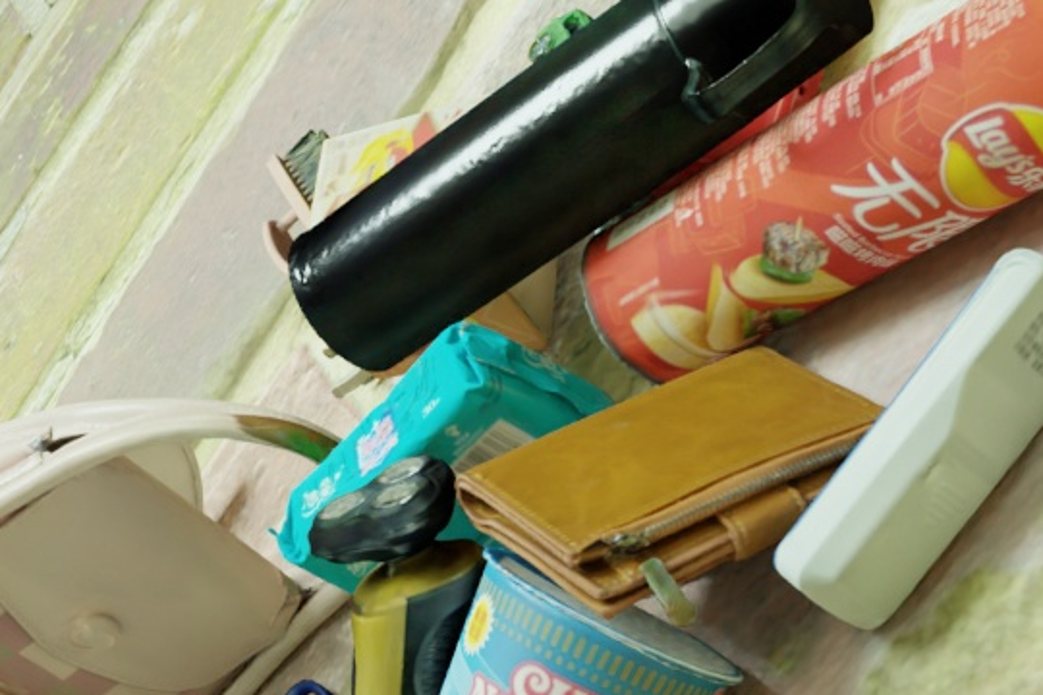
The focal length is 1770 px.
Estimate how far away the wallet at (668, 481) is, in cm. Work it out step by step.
Endpoints: (523, 560), (877, 405)
Physical span ≈ 13.2 cm
Span in the image = √((877 − 523)² + (560 − 405)²) = 386 px
Distance from the camera = focal length × physical span / span in the image = 1770 × 13.2 / 386 = 60.5 cm
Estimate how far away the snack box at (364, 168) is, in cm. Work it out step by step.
Endpoints: (396, 119), (396, 376)
Physical span ≈ 11.9 cm
Span in the image = 376 − 119 = 257 px
Distance from the camera = focal length × physical span / span in the image = 1770 × 11.9 / 257 = 82.0 cm
